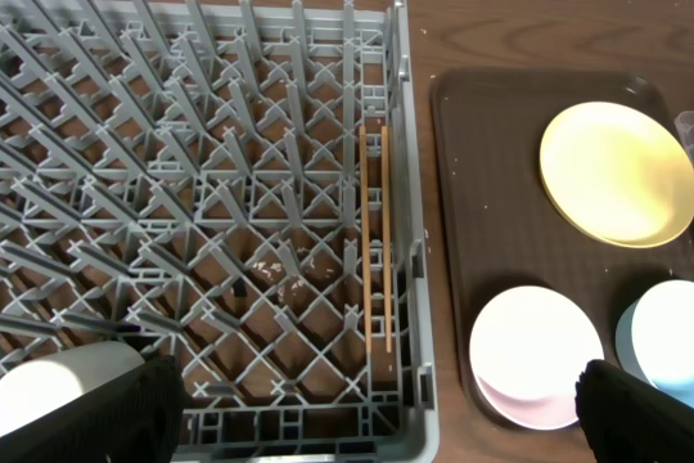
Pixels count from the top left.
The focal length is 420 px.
**Does the hand's line of travel pass the thin wooden chopstick seen at x=386, y=143 at a distance of 20 mm or less?**
no

**How far does the hand need to go straight ahead to be even with the thin wooden chopstick seen at x=386, y=143? Give it in millimetres.**
~381 mm

